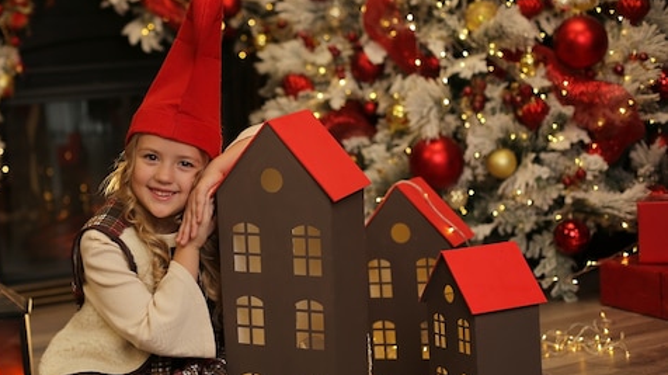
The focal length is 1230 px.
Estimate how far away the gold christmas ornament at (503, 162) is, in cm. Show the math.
Opposite edges: (485, 163), (518, 163)
Actual size ≈ 9.8 cm
Size in pixels = 518 - 485 = 33 px
Depth = focal length × actual size / size in pixels = 1230 × 9.8 / 33 = 365.3 cm
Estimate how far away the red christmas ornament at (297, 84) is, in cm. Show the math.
Opposite edges: (281, 84), (313, 84)
Actual size ≈ 10.7 cm
Size in pixels = 313 - 281 = 32 px
Depth = focal length × actual size / size in pixels = 1230 × 10.7 / 32 = 411.3 cm
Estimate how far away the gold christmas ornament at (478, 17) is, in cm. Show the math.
Opposite edges: (465, 26), (495, 3)
Actual size ≈ 11.4 cm
Size in pixels = √((495 - 465)² + (26 - 3)²) = 38 px
Depth = focal length × actual size / size in pixels = 1230 × 11.4 / 38 = 369.0 cm
